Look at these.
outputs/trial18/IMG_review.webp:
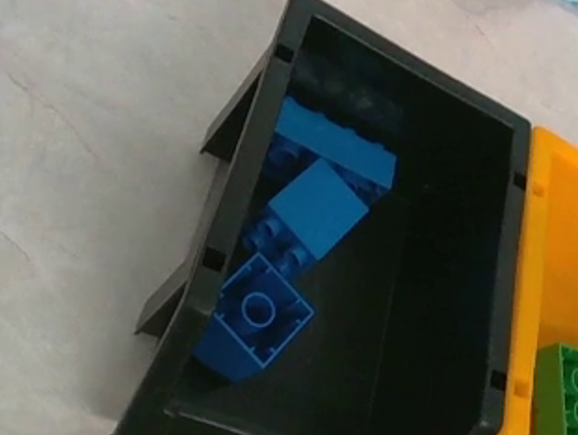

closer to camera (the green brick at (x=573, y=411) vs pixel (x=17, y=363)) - Pixel (x=17, y=363).
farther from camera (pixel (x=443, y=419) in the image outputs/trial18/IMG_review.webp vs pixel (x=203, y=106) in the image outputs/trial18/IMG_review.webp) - Pixel (x=203, y=106) in the image outputs/trial18/IMG_review.webp.
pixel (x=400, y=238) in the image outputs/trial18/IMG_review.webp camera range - 36 cm.
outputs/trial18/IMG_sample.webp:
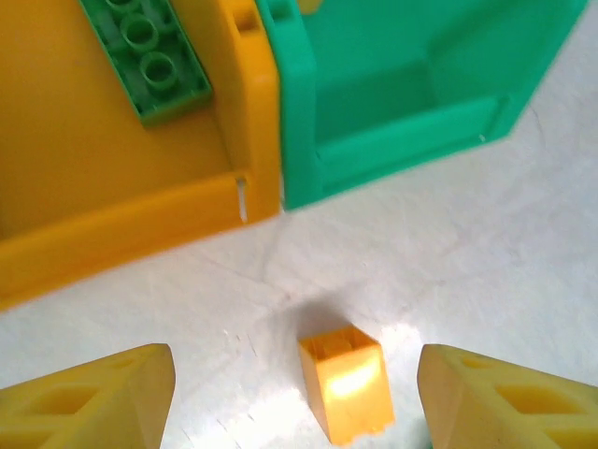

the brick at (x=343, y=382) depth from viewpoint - 16 cm.
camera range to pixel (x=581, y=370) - 23 cm.
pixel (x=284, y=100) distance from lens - 11 cm.
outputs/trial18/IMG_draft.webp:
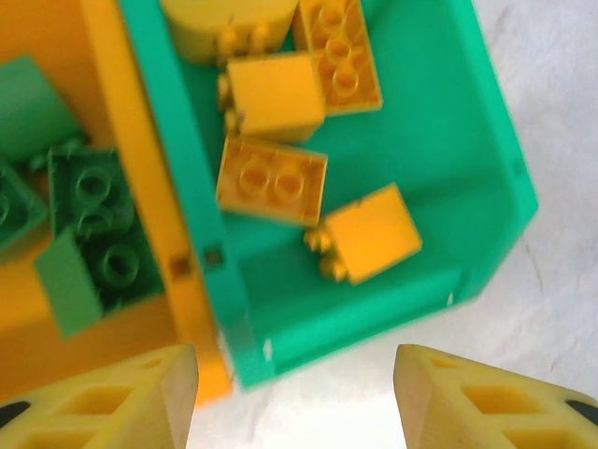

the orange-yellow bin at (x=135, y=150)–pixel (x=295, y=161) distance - 8 cm.
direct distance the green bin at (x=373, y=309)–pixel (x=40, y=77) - 16 cm.
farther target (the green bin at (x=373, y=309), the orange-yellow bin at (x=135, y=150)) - The green bin.
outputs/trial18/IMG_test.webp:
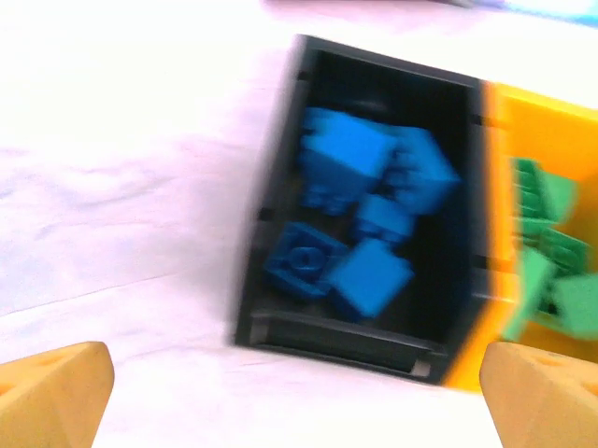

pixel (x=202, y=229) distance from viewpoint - 25 cm.
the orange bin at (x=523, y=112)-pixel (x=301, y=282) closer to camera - Pixel (x=301, y=282).
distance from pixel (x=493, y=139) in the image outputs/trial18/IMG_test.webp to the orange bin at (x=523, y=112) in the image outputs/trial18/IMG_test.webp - 5 cm.
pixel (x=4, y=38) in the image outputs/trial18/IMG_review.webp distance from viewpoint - 31 cm.
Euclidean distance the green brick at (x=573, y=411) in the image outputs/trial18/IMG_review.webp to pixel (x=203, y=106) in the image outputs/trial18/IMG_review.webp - 23 cm.
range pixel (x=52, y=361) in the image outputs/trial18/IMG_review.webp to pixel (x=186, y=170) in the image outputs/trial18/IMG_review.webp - 10 cm.
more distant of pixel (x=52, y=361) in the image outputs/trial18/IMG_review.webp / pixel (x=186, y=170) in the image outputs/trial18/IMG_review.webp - Pixel (x=186, y=170) in the image outputs/trial18/IMG_review.webp.
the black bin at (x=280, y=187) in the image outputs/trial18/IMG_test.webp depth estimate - 18 cm.
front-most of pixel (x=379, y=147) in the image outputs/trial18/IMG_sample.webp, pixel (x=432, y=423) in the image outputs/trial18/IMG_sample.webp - Pixel (x=432, y=423) in the image outputs/trial18/IMG_sample.webp.
